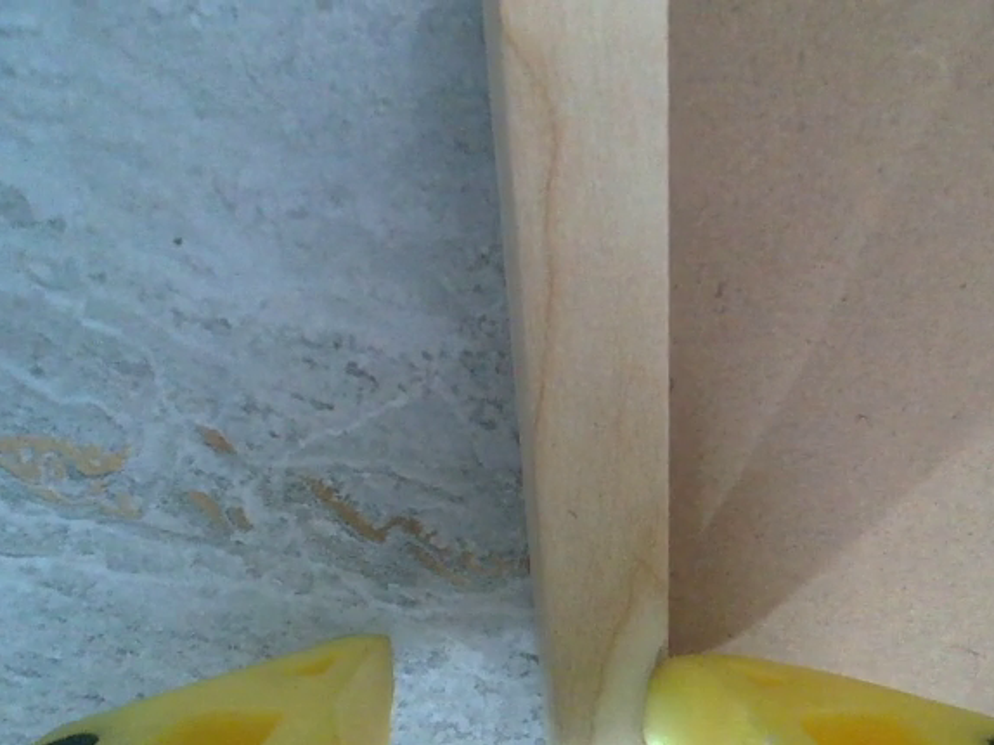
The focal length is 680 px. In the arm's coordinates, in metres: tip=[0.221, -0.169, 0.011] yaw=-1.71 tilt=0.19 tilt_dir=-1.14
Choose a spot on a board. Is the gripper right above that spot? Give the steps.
Board: at (870, 312)
Spot straight below the gripper: (541, 672)
Gap right in the image ≈ 0.041 m
Gap up in the image ≈ 0.048 m
Image right, in the arm's axes = (cos(yaw), sin(yaw)) = (cos(-1.71), sin(-1.71)) = (-0.139, -0.990)
Image up, in the arm's axes = (-sin(yaw), cos(yaw)) = (0.990, -0.139)
Move = gap right × image right + gap up × image up = 0.041 × (-0.139, -0.990) + 0.048 × (0.990, -0.139) = (0.042, -0.047) m
Target = tip + move = (0.221, -0.169) + (0.042, -0.047) = (0.263, -0.216) m
Distance to move = √(0.042² + (-0.047)²) = 0.063 m
Lined up (within 0.02 m)? 0.063 ≥ 0.02, so no
